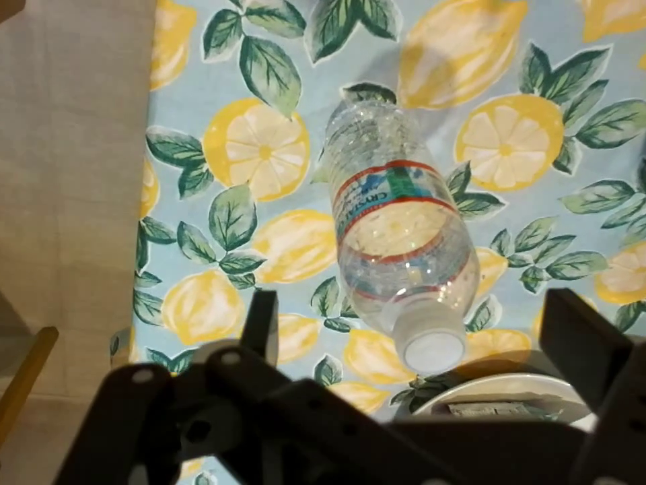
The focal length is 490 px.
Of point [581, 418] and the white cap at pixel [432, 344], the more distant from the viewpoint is point [581, 418].
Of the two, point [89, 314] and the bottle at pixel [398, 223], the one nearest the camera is the bottle at pixel [398, 223].
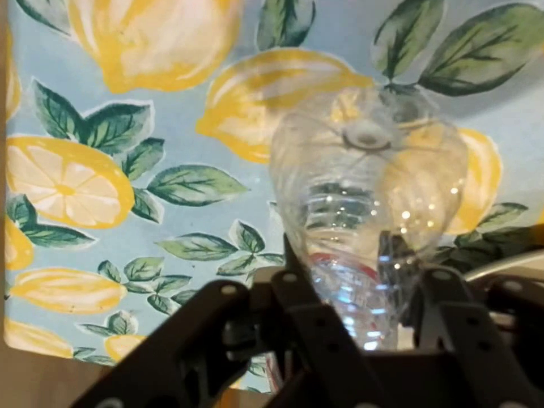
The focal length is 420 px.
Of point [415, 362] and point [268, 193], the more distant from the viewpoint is point [268, 193].
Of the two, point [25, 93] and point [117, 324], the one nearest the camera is point [25, 93].
